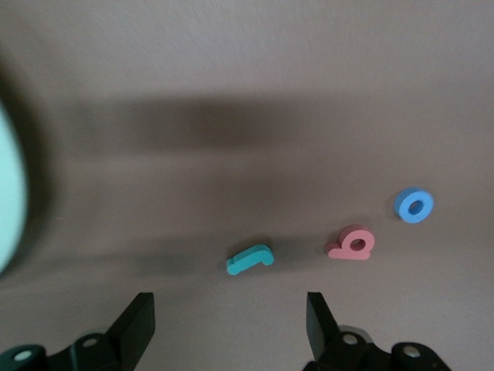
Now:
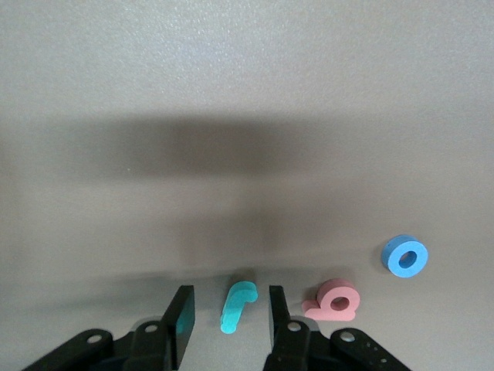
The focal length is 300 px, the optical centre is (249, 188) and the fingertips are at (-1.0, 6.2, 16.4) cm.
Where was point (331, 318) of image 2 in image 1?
[350, 257]
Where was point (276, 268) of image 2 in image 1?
[295, 221]
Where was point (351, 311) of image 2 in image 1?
[367, 251]
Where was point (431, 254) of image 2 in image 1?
[436, 203]
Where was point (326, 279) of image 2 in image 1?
[346, 225]
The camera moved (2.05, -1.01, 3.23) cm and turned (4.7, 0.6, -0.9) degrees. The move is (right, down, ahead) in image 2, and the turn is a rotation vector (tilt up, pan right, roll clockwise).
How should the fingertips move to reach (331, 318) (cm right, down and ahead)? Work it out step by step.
Match in image 1: (350, 257)
Lens distortion: small
With the camera's turn undone = (350, 257) rotated by (-4.7, -0.6, 0.9) degrees = (347, 285)
Parallax in y = 285 - 318 = -33 px
Pixels from centre = 285 - 188 = 97 px
Depth = (focal length * move down - pixels from centre * move ahead) / parallax = (300 * (-1.01) - 97 * 3.23) / (-33) = (-303 - 313.31) / (-33) = -616.31 / (-33) = 18.7 cm
Right of the camera = (x - centre x) * depth / focal length = (331 - 249) * 18.7 / 300 = 5.1 cm
Down from the camera = (y - centre y) * depth / focal length = (318 - 188) * 18.7 / 300 = 8.1 cm
Offset = (right, down, depth) - fingertips = (5.1, 8.1, 18.7) - (-1.0, 6.2, 16.4) = (6.1, 1.9, 2.3) cm
Would the fingertips close on that exact spot? no
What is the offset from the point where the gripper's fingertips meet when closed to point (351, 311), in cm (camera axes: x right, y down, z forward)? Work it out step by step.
Match in image 1: (367, 251)
Lens distortion: small
With the camera's turn undone = (367, 251) rotated by (-4.7, -0.6, 0.9) degrees = (365, 279)
Parallax in y = 279 - 311 = -32 px
Pixels from centre = 279 - 188 = 91 px
Depth = (focal length * move down - pixels from centre * move ahead) / parallax = (300 * (-1.01) - 91 * 3.23) / (-32) = (-303 - 293.93) / (-32) = -596.93 / (-32) = 18.7 cm
Right of the camera = (x - centre x) * depth / focal length = (351 - 249) * 18.7 / 300 = 6.4 cm
Down from the camera = (y - centre y) * depth / focal length = (311 - 188) * 18.7 / 300 = 7.7 cm
Offset = (right, down, depth) - fingertips = (6.4, 7.7, 18.7) - (-1.0, 6.2, 16.4) = (7.4, 1.5, 2.3) cm
Would the fingertips close on that exact spot? no
